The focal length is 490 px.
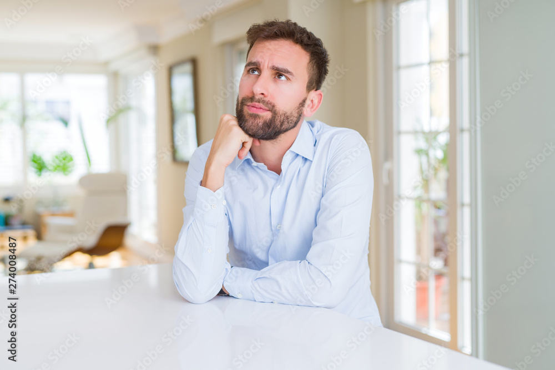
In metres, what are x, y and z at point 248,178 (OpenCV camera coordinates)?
(-0.09, -0.02, 1.49)

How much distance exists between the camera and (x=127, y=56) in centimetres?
666

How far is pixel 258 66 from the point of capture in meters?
1.42

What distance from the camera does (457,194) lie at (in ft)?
8.67

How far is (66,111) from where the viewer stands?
279 inches

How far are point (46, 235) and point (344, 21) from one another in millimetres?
4028

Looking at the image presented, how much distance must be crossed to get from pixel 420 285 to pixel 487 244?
0.99 meters

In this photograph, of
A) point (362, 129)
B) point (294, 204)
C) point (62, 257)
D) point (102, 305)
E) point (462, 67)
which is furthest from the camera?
point (62, 257)

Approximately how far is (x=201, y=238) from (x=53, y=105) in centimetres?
658

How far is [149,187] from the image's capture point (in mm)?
6617

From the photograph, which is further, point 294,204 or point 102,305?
point 294,204

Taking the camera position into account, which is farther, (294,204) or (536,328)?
(536,328)

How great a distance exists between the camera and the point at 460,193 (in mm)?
2648

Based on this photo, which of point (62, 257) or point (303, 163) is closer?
point (303, 163)

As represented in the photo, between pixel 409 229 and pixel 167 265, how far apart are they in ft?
6.50

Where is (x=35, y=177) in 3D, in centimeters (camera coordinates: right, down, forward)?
(-338, -10, 691)

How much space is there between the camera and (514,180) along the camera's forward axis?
199 cm

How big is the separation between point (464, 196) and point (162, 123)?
13.5 ft

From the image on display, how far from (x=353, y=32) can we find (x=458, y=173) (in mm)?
1210

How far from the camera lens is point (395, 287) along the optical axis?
3.12 m

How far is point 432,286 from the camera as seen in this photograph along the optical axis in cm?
297

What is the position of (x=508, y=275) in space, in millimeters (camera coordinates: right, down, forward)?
(941, 369, 2018)

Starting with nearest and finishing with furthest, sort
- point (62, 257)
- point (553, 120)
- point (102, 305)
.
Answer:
1. point (102, 305)
2. point (553, 120)
3. point (62, 257)
